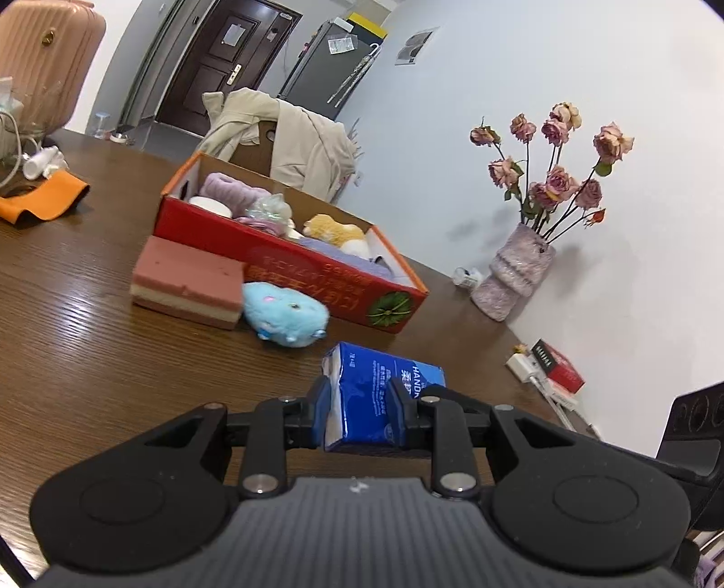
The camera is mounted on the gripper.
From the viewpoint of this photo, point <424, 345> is 471 mm away.
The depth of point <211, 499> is 51 mm.
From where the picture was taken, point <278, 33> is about 3298 mm away.
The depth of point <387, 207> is 1562 mm.
